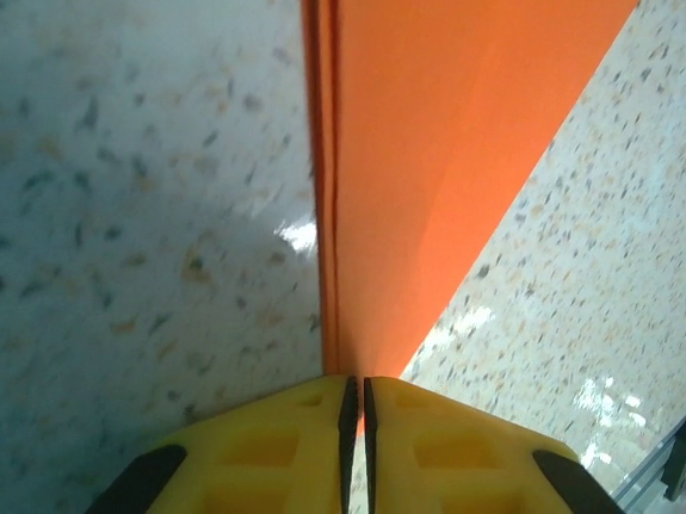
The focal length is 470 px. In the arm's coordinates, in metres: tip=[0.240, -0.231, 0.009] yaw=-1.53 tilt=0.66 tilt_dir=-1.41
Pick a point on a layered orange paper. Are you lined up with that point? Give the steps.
Layered orange paper: pixel (453, 51)
Going straight down, the gripper lands at: (355, 394)
Offset right in the picture ≈ 0.021 m
Offset up in the picture ≈ 0.064 m
Picture right, in the arm's axes = (cos(yaw), sin(yaw)) = (cos(-1.53), sin(-1.53)) = (0.041, -0.999)
Picture up, in the arm's axes = (-sin(yaw), cos(yaw)) = (0.999, 0.041)
Move = offset right × picture right + offset up × picture up = 0.021 × (0.041, -0.999) + 0.064 × (0.999, 0.041) = (0.065, -0.018) m
Goal = tip + move = (0.240, -0.231) + (0.065, -0.018) = (0.305, -0.249) m
Distance to move = √(0.065² + (-0.018)²) = 0.067 m
Lined up (within 0.02 m)? 0.067 ≥ 0.02, so no
